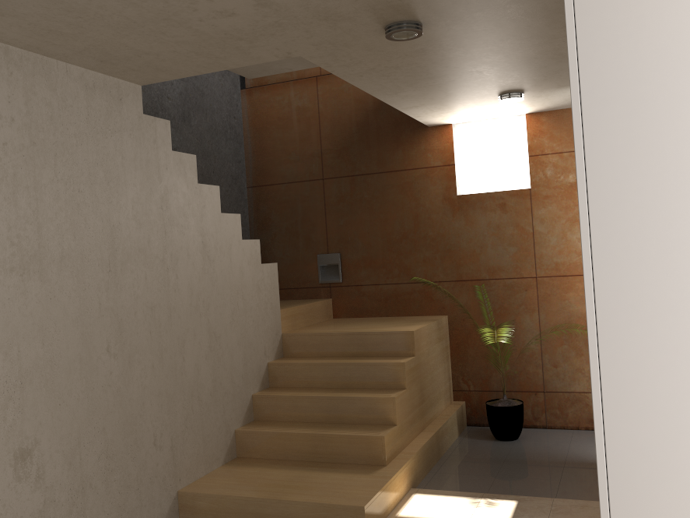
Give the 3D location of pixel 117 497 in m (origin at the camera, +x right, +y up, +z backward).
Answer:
(-1.16, -1.21, -3.54)

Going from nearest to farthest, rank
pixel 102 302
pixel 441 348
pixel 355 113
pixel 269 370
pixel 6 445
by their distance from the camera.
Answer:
pixel 6 445
pixel 102 302
pixel 269 370
pixel 441 348
pixel 355 113

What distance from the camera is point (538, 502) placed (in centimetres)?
394

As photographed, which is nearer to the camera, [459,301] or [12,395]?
[12,395]

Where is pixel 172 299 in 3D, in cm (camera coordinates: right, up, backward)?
(-101, -24, -405)

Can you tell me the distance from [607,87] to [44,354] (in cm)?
265

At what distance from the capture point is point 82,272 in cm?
340

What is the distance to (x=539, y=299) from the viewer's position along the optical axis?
5530 millimetres

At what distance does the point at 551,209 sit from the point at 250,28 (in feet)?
10.7

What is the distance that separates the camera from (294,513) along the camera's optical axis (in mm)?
3718

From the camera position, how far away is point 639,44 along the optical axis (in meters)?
1.54

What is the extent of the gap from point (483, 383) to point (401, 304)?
0.95 metres

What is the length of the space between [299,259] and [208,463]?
7.94 ft

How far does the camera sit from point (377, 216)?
19.8ft

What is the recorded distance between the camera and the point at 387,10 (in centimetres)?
292

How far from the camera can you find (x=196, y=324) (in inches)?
168

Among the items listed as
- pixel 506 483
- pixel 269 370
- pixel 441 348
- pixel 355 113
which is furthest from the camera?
pixel 355 113

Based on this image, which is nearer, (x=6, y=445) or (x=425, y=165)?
(x=6, y=445)

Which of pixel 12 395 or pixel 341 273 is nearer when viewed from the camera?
pixel 12 395

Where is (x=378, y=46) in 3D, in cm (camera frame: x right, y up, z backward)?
(17, 106, -343)

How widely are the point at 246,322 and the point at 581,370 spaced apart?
8.69ft

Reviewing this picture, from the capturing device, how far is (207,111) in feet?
19.5

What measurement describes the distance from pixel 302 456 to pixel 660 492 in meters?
3.10
